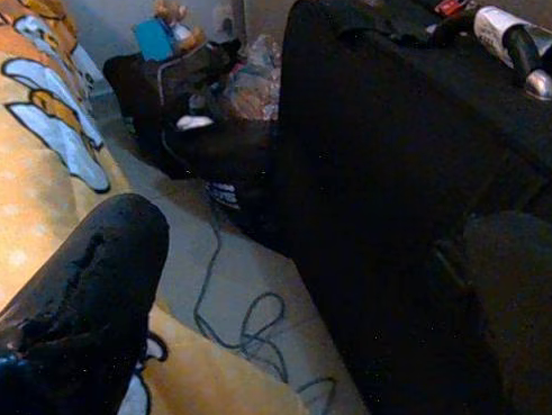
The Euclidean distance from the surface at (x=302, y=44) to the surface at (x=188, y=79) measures 62.4 cm.
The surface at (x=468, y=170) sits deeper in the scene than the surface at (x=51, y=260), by 35.2 cm.
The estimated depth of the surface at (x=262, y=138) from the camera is 99.5 cm.
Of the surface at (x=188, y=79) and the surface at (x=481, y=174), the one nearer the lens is the surface at (x=481, y=174).
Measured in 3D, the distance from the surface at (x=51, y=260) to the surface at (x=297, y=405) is 47.5 cm.
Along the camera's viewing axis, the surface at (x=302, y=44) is 69.9 cm out.
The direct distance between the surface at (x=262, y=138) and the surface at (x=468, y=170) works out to 61.8 cm.
